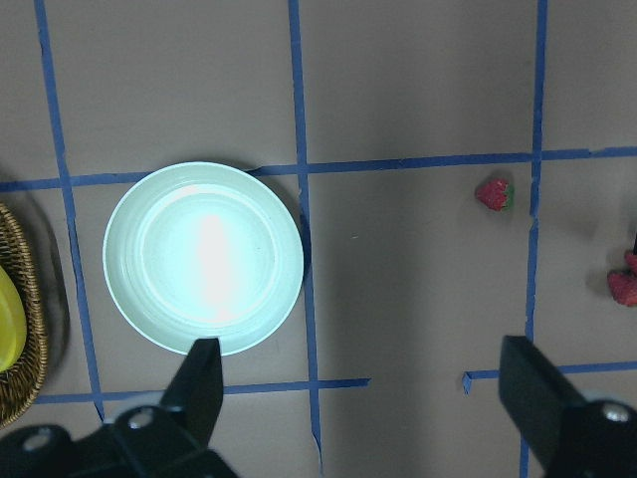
What is the depth value of pixel (160, 210) in cm? No need to be exact. -> 47 cm
Can you estimate how far pixel (183, 257) is from pixel (7, 70) in cm? No need to be exact. -> 24 cm
I'd like the distance from the camera to pixel (7, 70). (in cm) No need to be exact. -> 44 cm
What depth does the camera see pixel (116, 133) at in cm? No need to be exact. -> 46 cm
